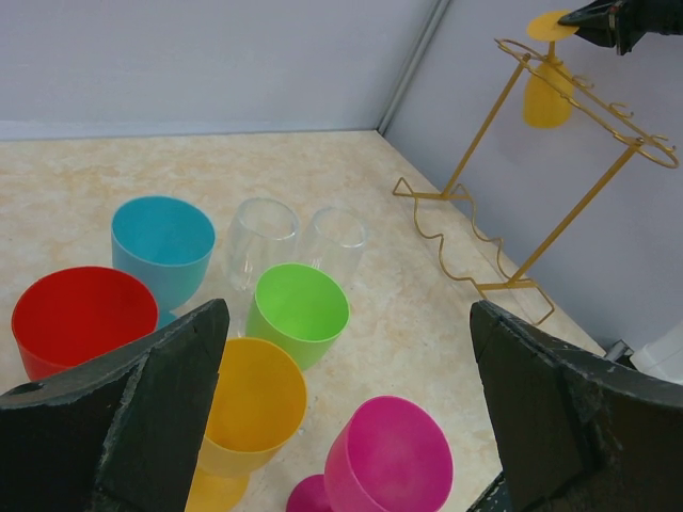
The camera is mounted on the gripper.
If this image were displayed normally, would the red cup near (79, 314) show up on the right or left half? left
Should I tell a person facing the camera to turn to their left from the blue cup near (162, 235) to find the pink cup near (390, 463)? yes
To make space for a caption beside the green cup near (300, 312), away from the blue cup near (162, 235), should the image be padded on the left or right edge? right
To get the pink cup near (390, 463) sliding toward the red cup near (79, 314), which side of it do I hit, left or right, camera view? right
